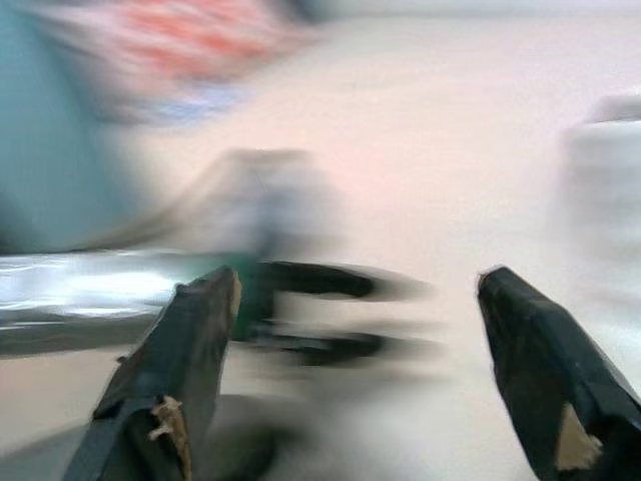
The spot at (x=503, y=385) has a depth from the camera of nine centimetres.
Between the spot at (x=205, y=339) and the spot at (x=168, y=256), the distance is fourteen centimetres.
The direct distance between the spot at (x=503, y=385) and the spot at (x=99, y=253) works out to twenty centimetres.
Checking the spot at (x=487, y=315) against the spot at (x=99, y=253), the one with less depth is the spot at (x=487, y=315).
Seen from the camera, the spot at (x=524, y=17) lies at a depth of eighty-eight centimetres.
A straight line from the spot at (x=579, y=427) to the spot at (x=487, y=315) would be four centimetres long.
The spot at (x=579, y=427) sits six centimetres from the camera.
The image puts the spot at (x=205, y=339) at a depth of eight centimetres.
